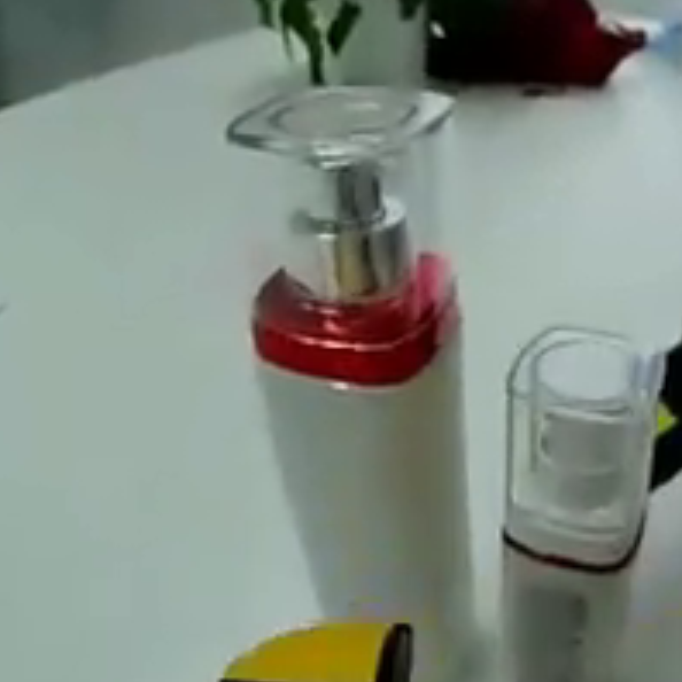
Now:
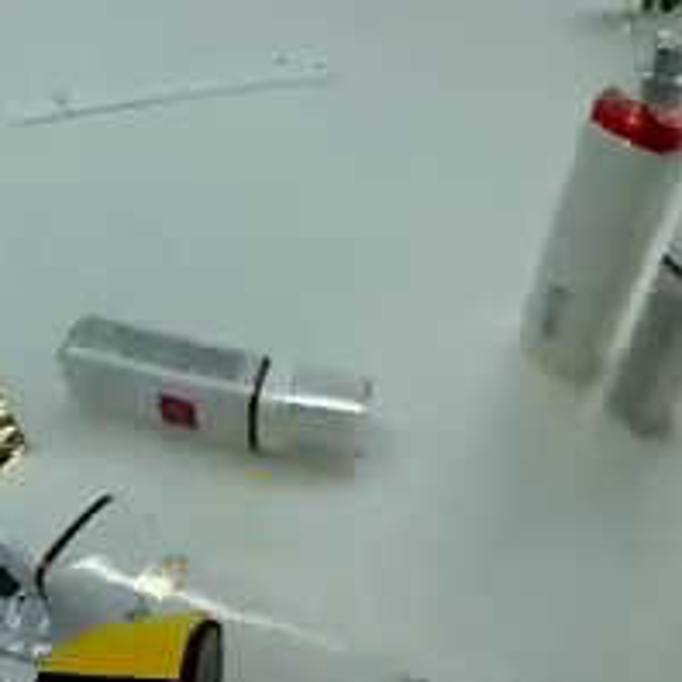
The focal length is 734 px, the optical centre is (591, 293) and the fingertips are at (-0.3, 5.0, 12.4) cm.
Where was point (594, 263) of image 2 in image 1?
[388, 551]
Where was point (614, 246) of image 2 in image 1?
[404, 516]
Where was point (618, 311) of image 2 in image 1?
[459, 594]
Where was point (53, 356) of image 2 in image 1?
out of view
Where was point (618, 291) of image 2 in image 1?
[444, 576]
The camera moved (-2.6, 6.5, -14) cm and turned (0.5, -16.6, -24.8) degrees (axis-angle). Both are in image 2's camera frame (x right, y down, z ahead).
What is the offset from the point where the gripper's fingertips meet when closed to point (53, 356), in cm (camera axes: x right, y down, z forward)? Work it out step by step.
Match in image 1: out of view, so can't triangulate
Depth by eye: about 24.5 cm
Right of the camera: about -22.5 cm
Down from the camera: about 2.6 cm
From the fingertips = (right, down, depth) - fingertips = (-22.5, 2.6, 24.5) - (-0.3, 5.0, 12.4) = (-22.2, -2.4, 12.1) cm
Between the fingers? no
